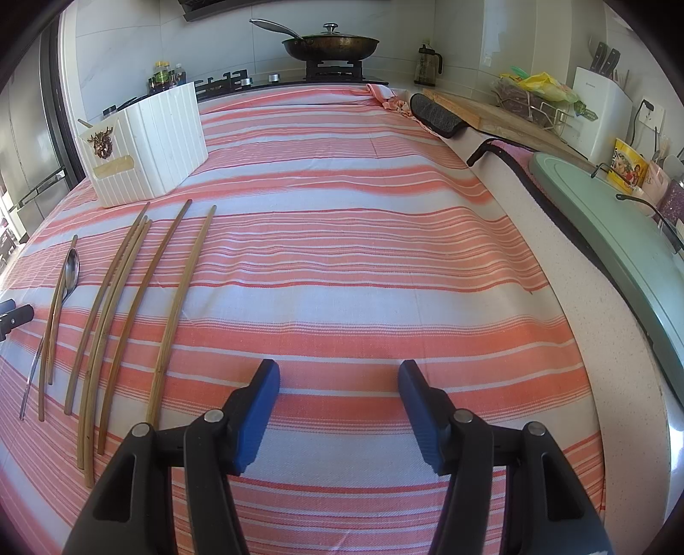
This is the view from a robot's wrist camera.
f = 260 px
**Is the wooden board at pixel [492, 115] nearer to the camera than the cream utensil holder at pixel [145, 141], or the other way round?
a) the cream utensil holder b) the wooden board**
a

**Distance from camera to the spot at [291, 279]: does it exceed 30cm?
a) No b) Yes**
a

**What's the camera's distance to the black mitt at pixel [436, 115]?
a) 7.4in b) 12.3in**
b

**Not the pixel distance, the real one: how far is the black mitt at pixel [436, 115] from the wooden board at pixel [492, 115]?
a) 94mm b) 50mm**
a

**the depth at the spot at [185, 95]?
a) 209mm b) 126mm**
a

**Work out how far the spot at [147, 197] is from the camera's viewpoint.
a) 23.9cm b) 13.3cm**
a

